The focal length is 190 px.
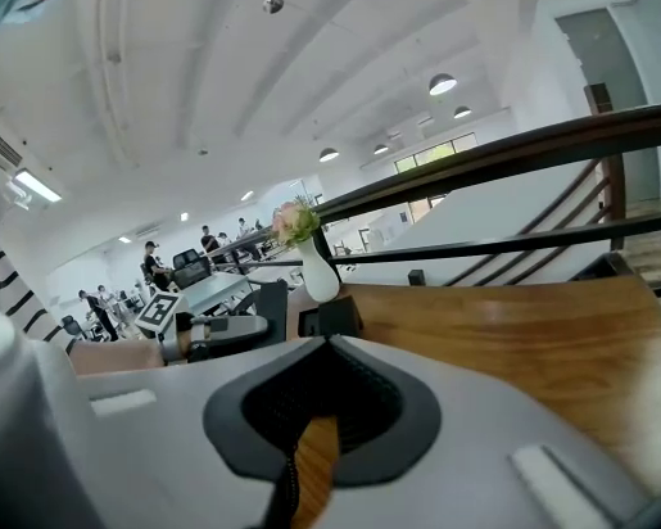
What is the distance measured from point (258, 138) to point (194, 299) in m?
4.692

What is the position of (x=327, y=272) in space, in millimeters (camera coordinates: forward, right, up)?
(604, -8, -26)

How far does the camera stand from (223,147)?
397.8 cm

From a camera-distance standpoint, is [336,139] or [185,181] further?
[336,139]

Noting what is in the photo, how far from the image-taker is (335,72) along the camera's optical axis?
9.495ft

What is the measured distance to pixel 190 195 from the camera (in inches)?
157.15

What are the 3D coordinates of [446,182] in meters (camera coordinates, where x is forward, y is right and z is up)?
(0.406, 0.283, 0.194)

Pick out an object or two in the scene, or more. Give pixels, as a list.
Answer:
- cord [284, 498]

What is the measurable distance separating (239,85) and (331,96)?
2.152 metres

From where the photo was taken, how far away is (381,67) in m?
2.848

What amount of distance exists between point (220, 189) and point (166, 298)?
5.206 metres

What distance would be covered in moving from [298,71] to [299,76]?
14.9 cm

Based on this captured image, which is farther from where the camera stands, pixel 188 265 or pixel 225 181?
pixel 225 181

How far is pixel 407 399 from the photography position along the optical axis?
58mm

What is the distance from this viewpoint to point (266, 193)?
16.957 feet

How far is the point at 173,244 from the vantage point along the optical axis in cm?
421.8

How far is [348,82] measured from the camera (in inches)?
126.75

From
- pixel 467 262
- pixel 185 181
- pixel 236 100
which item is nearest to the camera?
pixel 467 262
